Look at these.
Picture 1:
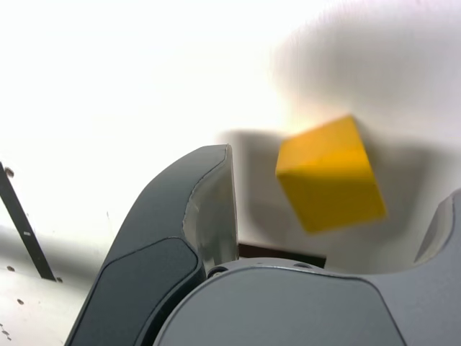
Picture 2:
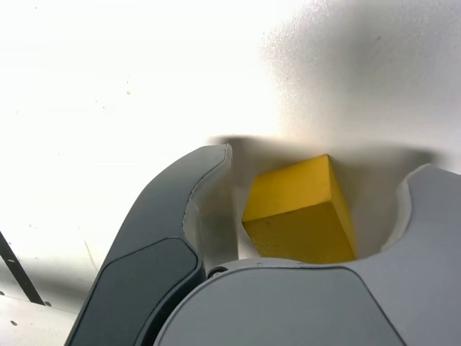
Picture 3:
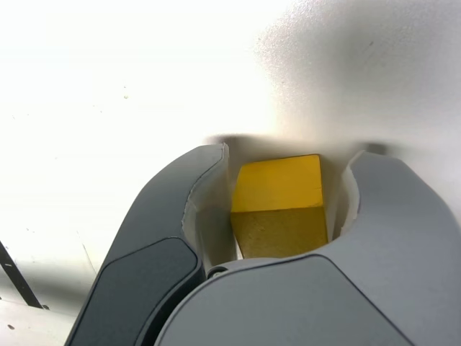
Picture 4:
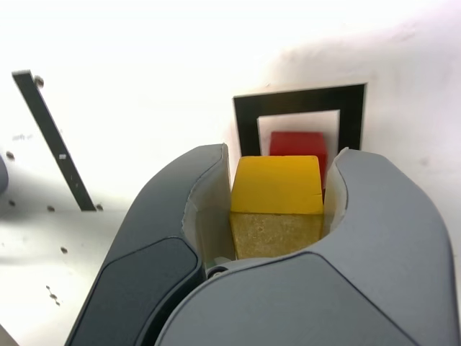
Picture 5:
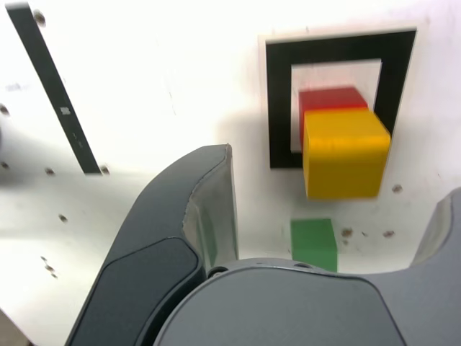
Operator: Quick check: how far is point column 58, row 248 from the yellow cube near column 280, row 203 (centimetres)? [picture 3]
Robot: It comes to 21.5 centimetres.
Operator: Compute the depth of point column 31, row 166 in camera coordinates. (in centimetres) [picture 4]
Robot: It's about 29.2 centimetres away.
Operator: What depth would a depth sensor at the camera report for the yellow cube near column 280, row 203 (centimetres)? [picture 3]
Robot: Depth: 11.7 centimetres.
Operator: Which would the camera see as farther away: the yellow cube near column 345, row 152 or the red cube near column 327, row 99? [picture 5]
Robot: I think the red cube.
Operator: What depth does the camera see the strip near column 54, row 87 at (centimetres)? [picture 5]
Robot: 23.8 centimetres from the camera.
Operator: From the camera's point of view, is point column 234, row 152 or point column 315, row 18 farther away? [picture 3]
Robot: Point column 234, row 152 is farther.
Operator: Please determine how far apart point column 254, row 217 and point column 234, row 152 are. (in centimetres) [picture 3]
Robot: ~4.7 centimetres
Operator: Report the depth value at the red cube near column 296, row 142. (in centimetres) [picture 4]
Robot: It's roughly 21.3 centimetres from the lens.
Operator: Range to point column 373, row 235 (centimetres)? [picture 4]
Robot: It's about 6.6 centimetres away.
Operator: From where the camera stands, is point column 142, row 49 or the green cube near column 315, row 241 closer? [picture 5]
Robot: That would be point column 142, row 49.
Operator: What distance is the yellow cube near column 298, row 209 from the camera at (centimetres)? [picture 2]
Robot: Around 11.4 centimetres.
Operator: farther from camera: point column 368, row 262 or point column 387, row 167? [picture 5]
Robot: Probably point column 368, row 262.
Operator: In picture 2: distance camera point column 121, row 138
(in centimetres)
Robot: Somewhere near 16.7 centimetres.
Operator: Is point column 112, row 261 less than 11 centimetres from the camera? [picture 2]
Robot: yes
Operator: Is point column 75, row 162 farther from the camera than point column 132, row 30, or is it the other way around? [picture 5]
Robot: It's point column 75, row 162.
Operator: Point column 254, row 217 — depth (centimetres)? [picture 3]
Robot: Roughly 11.9 centimetres from the viewpoint.
